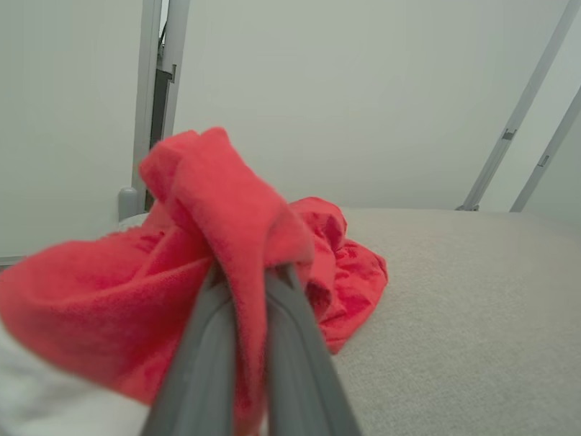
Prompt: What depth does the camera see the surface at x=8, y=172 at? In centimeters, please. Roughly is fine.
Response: 59

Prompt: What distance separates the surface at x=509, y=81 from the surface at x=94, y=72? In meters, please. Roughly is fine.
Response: 1.11

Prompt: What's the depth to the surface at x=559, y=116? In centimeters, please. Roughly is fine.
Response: 111

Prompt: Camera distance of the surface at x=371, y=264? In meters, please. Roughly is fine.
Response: 0.36

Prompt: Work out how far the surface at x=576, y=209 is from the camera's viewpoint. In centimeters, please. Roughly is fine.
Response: 107

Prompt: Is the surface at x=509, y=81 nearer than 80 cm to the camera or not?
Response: no

